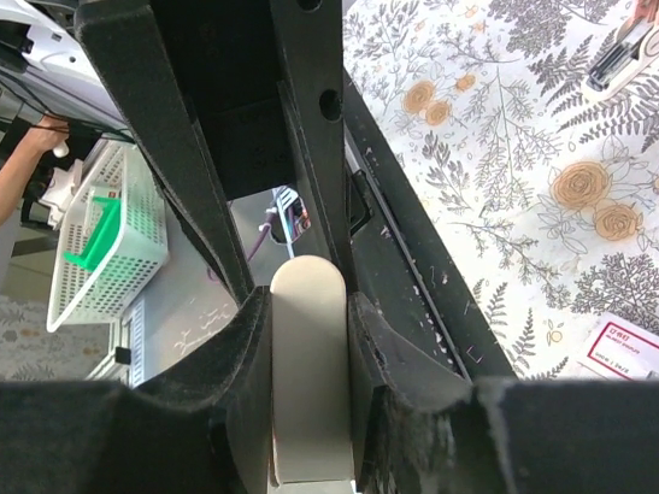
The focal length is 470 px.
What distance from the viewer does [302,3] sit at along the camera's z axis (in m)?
0.136

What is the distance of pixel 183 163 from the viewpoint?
14.5 cm

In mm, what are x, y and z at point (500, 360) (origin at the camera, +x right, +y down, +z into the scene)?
(128, 86, 358)

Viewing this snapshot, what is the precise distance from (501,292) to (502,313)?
17mm

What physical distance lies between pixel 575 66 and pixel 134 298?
2.443ft

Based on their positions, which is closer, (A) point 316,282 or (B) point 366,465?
(B) point 366,465

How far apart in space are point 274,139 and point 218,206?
32 millimetres

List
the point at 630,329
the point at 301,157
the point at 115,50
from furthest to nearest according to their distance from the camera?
1. the point at 630,329
2. the point at 301,157
3. the point at 115,50

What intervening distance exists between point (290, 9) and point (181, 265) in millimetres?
672

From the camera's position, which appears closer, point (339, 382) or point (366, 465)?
point (366, 465)

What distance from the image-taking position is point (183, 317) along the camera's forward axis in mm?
697

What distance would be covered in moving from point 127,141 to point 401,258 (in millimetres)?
553

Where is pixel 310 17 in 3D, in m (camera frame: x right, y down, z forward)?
(-0.006, -0.067, 0.136)

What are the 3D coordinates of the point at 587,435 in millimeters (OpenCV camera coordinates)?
(17, 12, 32)

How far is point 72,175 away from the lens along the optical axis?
4.342ft

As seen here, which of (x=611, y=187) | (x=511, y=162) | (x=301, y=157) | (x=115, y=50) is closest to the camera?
(x=115, y=50)

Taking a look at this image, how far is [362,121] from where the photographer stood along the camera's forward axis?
1.884 feet

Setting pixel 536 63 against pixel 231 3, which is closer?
pixel 231 3

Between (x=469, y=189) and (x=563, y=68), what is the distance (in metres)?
0.128

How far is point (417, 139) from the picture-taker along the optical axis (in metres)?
0.495

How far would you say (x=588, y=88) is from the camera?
37.9 cm

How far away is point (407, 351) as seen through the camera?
0.094m

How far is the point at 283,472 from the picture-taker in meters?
0.127
